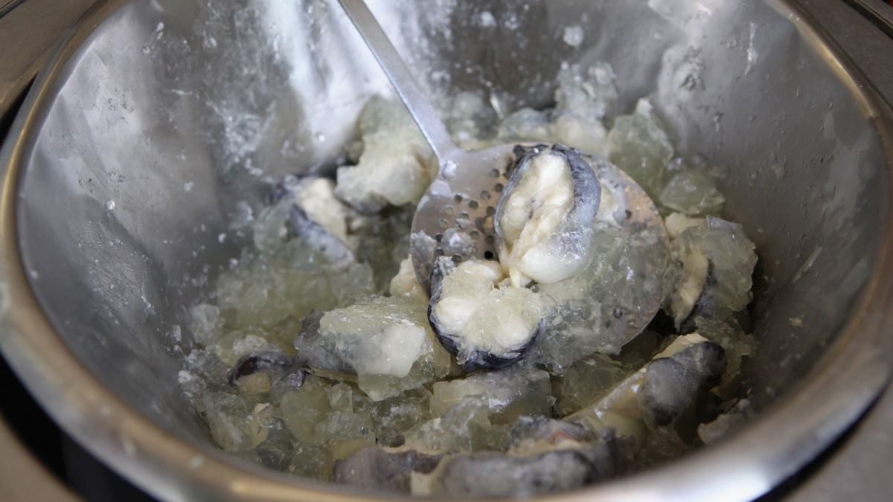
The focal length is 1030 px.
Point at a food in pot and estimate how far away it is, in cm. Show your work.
Position in the image: (483, 332)
Edge pixels: (179, 376), (755, 260)
Size in the image = √((755 − 179)² + (376 − 260)²) = 588 px
True size ≈ 24.1 cm
Depth = focal length × true size ÷ size in the image = 1030 × 24.1 ÷ 588 = 42.2 cm
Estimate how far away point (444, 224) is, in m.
0.47
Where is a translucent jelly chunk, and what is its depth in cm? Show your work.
Position in the image: (289, 285)
Edge pixels: (217, 296), (370, 272)
Size in the image = √((370 − 217)² + (296 − 272)²) = 155 px
True size ≈ 7.3 cm
Depth = focal length × true size ÷ size in the image = 1030 × 7.3 ÷ 155 = 48.5 cm
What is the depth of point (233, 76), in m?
0.48
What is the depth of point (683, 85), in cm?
48.9
